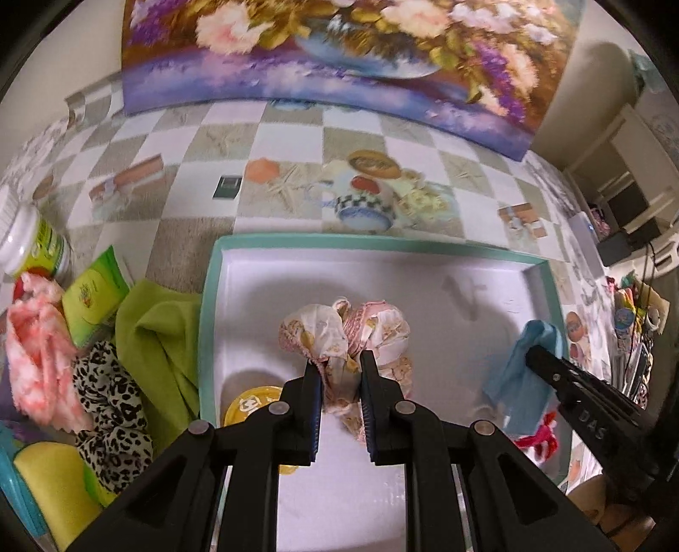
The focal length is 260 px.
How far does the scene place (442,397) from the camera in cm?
16.5

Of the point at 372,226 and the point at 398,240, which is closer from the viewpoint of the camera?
the point at 398,240

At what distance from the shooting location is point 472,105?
0.798ft

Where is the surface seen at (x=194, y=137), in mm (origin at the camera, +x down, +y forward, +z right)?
(-156, 200, -146)

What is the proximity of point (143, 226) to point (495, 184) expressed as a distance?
14.84 inches

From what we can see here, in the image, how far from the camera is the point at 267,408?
0.076 metres

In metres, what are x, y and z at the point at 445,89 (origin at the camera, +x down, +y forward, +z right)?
(-0.251, 0.230, 0.134)

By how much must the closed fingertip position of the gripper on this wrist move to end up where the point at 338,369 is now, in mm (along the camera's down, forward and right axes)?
(-1, -21, 0)

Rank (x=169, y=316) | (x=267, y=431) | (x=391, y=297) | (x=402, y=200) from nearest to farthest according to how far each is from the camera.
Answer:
(x=267, y=431) → (x=169, y=316) → (x=391, y=297) → (x=402, y=200)

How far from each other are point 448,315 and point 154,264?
226mm

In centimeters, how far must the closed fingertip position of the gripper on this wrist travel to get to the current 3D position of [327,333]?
2.2

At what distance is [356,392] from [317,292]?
0.080 m

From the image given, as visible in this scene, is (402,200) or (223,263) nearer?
(223,263)

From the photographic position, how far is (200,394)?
112mm

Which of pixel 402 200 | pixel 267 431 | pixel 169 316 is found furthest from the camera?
pixel 402 200

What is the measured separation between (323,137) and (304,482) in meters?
0.289

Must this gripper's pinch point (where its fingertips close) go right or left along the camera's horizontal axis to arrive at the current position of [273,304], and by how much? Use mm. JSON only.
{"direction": "left", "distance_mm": 41}

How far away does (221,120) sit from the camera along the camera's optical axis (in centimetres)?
21.4

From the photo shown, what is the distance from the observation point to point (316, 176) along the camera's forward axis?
0.679 ft

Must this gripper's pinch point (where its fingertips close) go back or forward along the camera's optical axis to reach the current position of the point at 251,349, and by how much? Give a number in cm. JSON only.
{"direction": "forward", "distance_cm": 2.0}

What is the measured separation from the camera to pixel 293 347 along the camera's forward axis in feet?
0.402

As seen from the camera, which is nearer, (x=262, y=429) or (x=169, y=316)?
(x=262, y=429)

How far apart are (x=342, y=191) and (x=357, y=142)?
0.246ft

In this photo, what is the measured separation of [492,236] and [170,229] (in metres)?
0.294

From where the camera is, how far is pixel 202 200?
18.0 centimetres

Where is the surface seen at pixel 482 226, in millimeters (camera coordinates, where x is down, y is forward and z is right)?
(-66, 230, 146)

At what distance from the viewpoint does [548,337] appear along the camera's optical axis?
0.471ft
